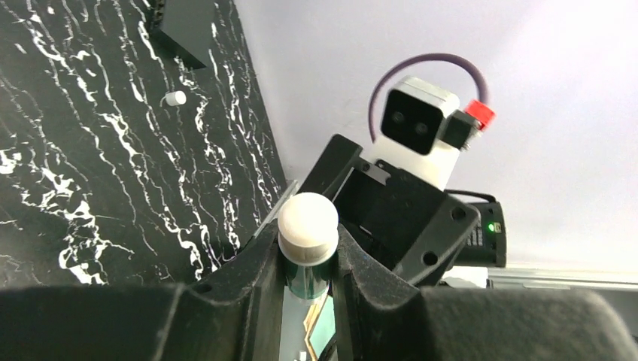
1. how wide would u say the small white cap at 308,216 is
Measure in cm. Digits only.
1.7
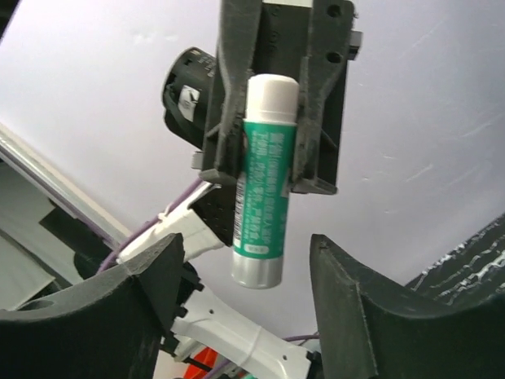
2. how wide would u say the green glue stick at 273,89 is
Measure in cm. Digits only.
1.7
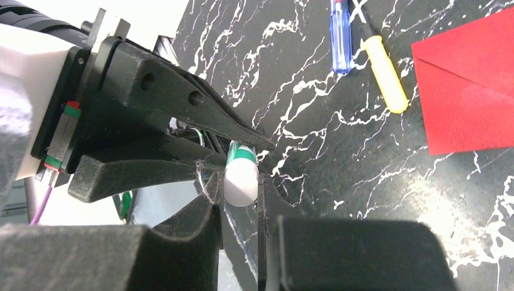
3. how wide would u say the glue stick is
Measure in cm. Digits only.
1.7
